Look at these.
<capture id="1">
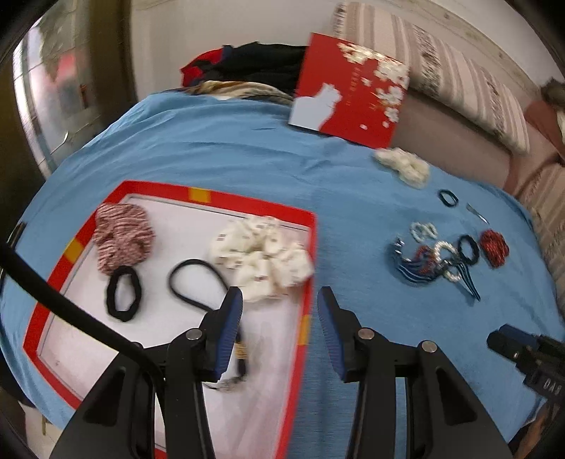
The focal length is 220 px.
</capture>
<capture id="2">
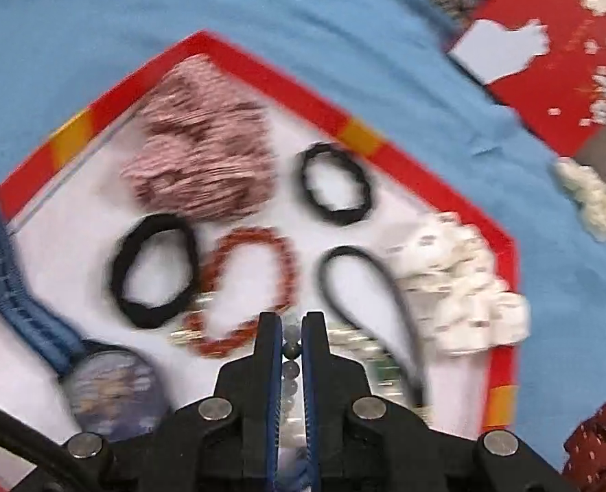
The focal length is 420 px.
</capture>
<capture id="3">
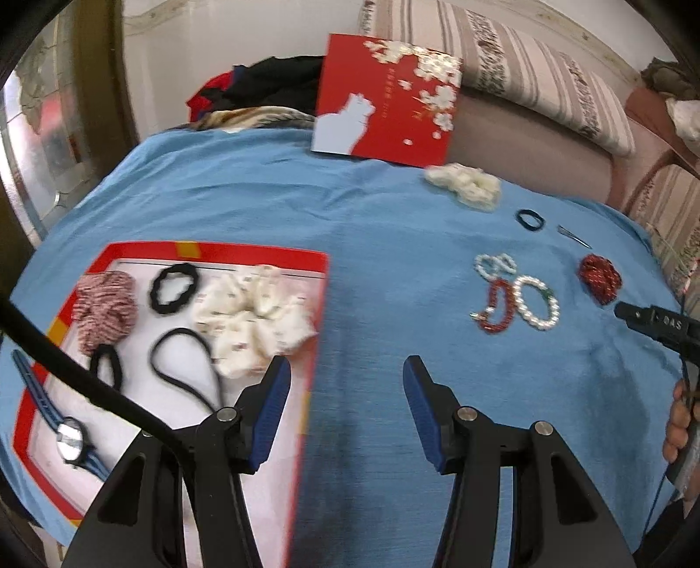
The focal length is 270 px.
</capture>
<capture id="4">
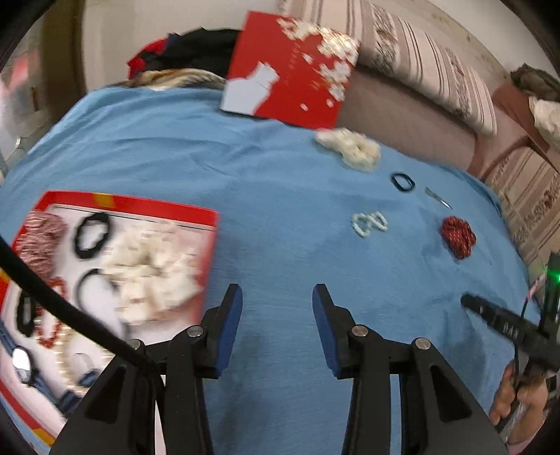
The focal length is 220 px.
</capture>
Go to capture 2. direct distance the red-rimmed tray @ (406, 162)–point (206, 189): 5.6 inches
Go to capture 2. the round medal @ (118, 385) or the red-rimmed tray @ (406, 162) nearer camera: the round medal
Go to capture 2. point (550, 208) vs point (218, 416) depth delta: 12.8 inches
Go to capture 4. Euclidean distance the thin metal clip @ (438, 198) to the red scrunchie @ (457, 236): 5.0 inches
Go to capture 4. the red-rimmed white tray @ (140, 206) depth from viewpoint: 7.0 inches
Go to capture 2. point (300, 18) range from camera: 13.7 inches
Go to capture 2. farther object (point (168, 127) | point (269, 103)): point (269, 103)
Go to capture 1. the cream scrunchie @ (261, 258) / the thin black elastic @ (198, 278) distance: 2.5 inches
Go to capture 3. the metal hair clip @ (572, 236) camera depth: 13.2 inches
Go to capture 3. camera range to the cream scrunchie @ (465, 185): 13.2 inches
